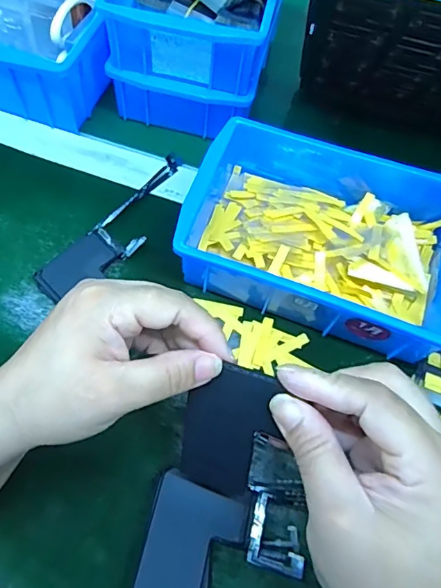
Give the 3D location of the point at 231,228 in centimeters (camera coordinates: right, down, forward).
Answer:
(0.8, -5.3, 38.0)

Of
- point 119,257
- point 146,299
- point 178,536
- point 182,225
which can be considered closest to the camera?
point 146,299

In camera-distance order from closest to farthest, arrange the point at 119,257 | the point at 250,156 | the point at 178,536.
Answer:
the point at 178,536
the point at 119,257
the point at 250,156

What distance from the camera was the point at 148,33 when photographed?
0.354 m

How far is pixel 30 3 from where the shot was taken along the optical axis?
1.307ft

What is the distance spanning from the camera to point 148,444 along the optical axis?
0.323 metres

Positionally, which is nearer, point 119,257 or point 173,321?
point 173,321

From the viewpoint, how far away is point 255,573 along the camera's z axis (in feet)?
1.001

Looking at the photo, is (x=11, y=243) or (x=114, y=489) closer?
(x=114, y=489)

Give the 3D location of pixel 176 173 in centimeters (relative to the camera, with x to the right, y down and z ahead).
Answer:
(-4.1, -11.1, 42.6)

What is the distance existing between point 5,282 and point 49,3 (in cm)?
26.9

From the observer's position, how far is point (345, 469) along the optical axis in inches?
8.16

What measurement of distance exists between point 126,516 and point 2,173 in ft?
0.977

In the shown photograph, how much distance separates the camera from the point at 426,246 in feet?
1.307

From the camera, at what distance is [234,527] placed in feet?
0.968

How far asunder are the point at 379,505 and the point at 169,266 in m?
0.246

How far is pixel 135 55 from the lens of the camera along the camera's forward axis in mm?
376

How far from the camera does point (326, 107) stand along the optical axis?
487 mm

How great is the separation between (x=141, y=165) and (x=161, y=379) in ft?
0.861

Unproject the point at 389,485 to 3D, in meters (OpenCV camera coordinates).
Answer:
(0.065, 0.073, 0.200)

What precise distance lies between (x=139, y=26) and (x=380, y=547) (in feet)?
1.181

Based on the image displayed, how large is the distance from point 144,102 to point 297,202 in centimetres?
17.1

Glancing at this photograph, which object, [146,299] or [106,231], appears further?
[106,231]
